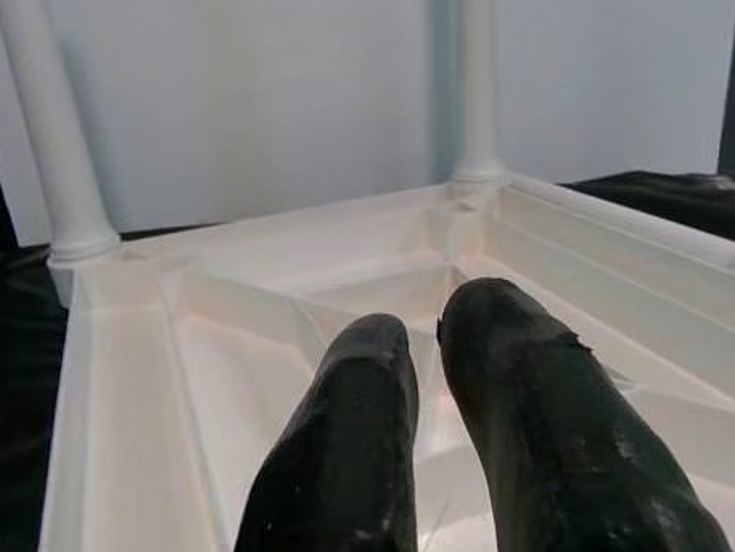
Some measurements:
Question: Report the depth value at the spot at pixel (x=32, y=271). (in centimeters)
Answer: 56.5cm

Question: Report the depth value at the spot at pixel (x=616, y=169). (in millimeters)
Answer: 794mm

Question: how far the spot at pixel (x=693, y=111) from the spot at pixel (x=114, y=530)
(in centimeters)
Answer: 79.6cm

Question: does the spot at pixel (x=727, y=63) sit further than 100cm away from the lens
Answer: no

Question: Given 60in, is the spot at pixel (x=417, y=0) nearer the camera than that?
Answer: yes

